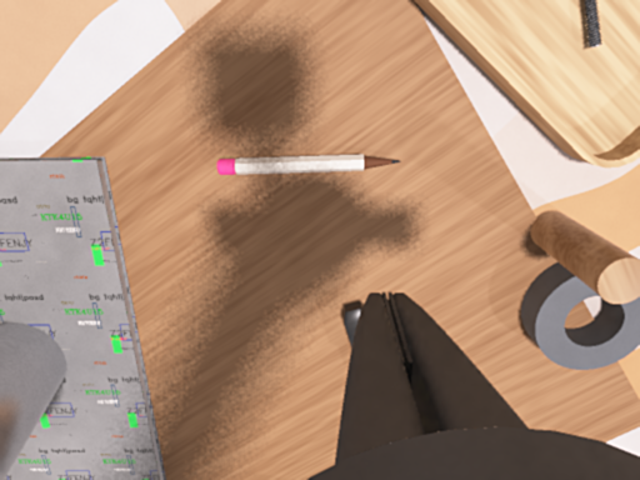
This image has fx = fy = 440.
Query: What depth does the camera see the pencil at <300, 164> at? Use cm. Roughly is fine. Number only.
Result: 22
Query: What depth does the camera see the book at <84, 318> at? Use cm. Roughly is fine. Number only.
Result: 25
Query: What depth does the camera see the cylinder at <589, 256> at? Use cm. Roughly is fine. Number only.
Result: 19
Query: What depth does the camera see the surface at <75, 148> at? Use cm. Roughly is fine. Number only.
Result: 23
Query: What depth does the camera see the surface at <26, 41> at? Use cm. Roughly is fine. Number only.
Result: 21
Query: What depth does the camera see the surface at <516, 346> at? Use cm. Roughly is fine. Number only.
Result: 27
